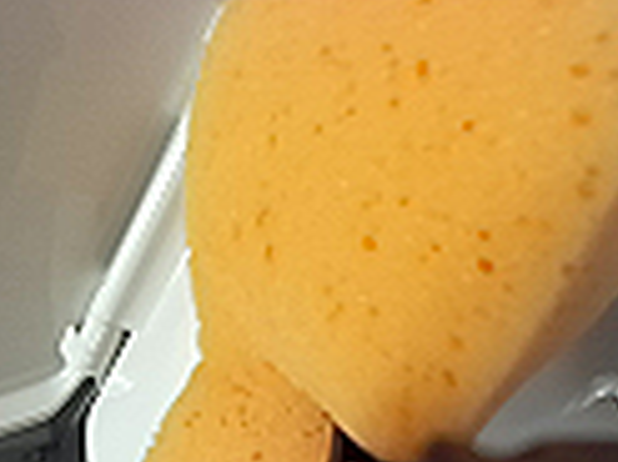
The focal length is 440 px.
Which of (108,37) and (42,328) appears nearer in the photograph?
(108,37)

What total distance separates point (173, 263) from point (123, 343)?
6.1 cm

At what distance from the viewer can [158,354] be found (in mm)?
230

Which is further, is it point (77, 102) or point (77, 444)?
point (77, 444)

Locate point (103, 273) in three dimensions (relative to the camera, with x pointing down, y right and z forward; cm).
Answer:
(2.3, -11.2, 23.8)

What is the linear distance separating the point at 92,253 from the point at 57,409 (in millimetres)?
101

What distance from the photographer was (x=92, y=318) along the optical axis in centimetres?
23.8

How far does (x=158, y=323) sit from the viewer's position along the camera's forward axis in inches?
9.13

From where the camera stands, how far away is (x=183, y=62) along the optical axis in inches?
8.12

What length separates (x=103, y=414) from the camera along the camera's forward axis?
0.252 m

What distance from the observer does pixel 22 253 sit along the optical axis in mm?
215

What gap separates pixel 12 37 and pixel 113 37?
0.122ft

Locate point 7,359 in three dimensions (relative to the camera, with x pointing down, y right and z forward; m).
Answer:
(0.071, -0.166, 0.238)

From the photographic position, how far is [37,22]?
172 millimetres

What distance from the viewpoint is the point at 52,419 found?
9.92 inches

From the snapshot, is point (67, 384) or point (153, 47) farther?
point (67, 384)

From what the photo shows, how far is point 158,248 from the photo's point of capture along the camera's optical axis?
223 millimetres

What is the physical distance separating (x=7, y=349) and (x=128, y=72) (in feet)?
0.536

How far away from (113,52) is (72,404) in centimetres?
19.9

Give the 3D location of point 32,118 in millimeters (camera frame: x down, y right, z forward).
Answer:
(-49, -119, 187)

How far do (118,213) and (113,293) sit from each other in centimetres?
4.3
